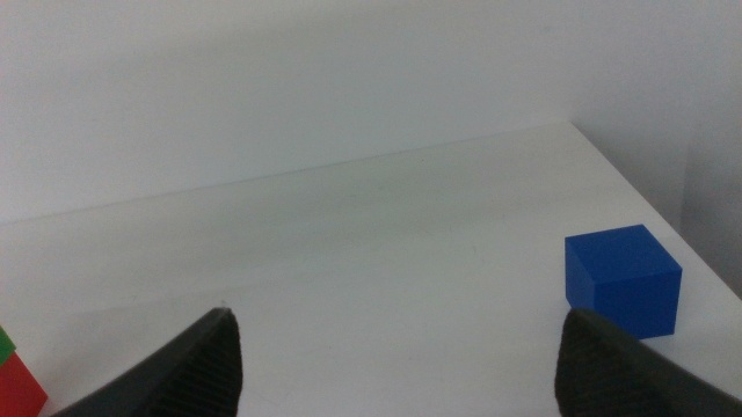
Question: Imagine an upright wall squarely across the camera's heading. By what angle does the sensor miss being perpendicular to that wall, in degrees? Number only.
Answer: 61

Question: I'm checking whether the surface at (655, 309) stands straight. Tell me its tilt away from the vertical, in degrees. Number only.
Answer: 2

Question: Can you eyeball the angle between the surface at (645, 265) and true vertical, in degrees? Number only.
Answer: 88

